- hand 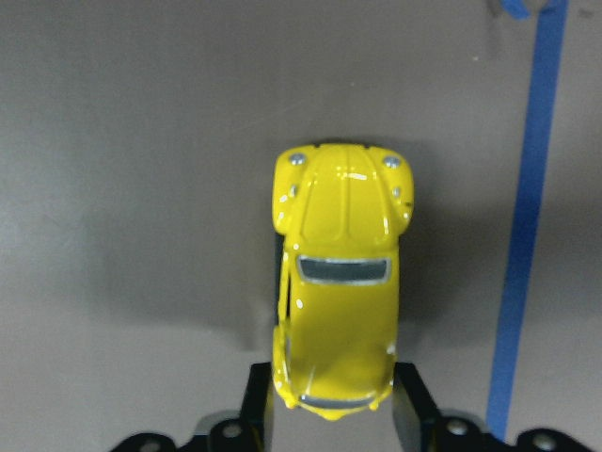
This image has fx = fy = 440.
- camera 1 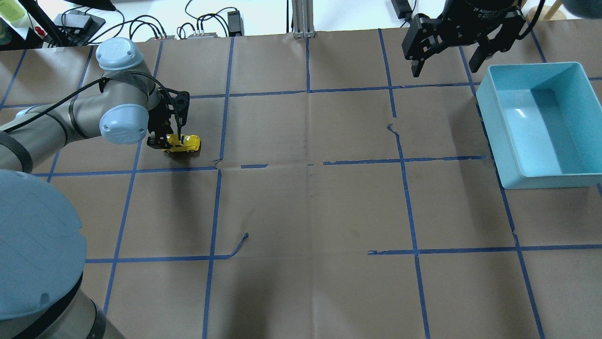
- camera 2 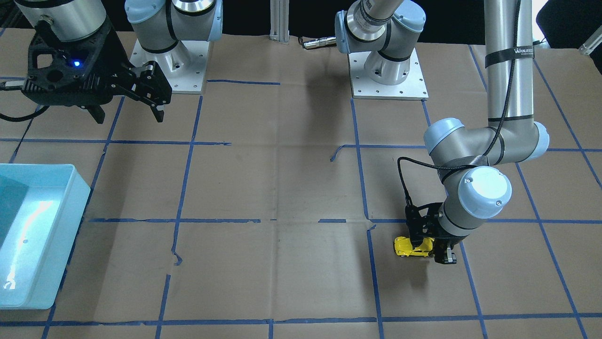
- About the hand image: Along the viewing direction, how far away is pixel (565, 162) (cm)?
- 16.5 cm
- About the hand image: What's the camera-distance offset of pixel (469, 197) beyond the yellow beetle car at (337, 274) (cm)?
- 3.2 cm
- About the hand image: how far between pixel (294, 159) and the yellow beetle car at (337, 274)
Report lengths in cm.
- 4.1 cm
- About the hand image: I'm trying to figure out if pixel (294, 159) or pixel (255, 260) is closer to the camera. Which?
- pixel (294, 159)
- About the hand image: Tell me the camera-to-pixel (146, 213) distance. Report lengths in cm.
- 16.7 cm
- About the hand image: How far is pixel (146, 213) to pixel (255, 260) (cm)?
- 4.5 cm
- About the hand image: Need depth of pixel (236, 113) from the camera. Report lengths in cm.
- 15.8 cm
